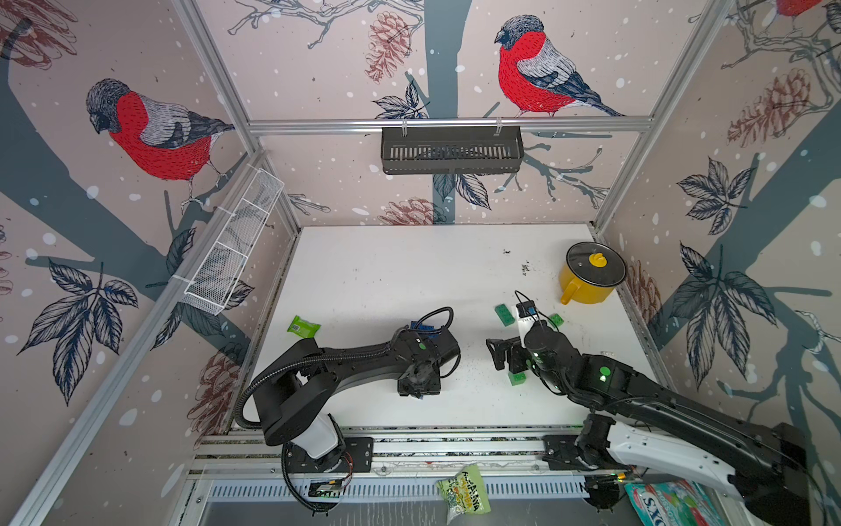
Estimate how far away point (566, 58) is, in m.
0.837
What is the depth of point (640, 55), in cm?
82.4
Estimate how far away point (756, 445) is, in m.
0.428
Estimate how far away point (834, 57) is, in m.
0.496
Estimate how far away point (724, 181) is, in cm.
69.3
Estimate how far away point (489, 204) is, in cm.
121.1
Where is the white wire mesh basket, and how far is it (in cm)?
(215, 279), 81.2 cm
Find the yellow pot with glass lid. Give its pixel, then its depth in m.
(591, 271), 0.958 m
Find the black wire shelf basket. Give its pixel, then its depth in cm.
(406, 150), 95.4 cm
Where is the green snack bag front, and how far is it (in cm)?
(462, 494), 68.9 cm
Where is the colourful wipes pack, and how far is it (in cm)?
(685, 499), 66.7 cm
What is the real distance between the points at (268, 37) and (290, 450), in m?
0.996
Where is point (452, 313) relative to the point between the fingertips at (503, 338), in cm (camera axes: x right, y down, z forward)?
-12.4, -6.3, -0.9
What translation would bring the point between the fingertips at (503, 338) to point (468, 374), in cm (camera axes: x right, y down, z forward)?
-7.2, 12.6, 10.8
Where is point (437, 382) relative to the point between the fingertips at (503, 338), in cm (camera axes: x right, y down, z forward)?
-16.0, 10.0, -1.0
